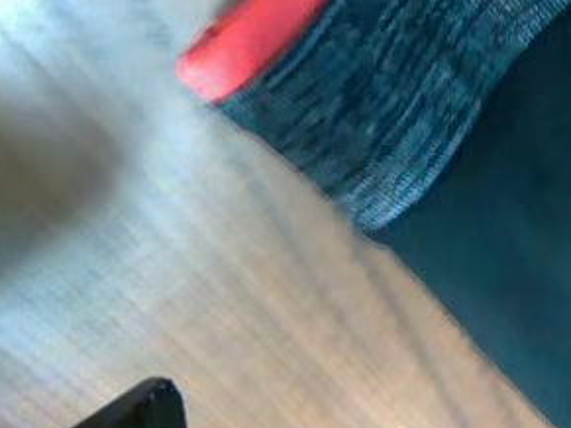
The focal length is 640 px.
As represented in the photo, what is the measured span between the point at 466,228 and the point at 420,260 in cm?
1.3

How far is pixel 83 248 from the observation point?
14.8 cm

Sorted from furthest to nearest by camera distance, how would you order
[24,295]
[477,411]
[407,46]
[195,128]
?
[477,411] → [24,295] → [195,128] → [407,46]

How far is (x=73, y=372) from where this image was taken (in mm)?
168

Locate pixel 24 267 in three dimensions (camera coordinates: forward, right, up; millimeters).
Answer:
(151, -55, -11)

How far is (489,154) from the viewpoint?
5.25 inches

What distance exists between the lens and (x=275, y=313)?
15.8 cm

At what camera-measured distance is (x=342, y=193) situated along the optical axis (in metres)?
0.12

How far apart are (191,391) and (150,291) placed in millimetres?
34

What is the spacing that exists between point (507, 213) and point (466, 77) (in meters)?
0.04

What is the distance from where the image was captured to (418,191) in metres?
0.11

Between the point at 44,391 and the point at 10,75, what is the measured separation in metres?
0.08

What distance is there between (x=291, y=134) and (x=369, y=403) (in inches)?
3.78

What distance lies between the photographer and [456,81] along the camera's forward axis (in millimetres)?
109

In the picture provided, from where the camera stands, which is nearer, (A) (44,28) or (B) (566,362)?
(A) (44,28)

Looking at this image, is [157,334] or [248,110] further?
[157,334]

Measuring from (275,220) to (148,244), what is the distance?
2.8 centimetres

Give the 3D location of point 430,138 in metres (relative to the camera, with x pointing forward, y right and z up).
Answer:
(0.109, 0.026, 0.013)

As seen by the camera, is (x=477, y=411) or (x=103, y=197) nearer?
(x=103, y=197)

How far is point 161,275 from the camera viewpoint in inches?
5.98

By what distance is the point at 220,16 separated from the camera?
0.12m

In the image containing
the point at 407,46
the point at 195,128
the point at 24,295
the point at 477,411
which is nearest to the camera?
the point at 407,46

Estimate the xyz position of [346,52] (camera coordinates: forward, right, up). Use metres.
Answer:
(0.101, 0.010, 0.026)
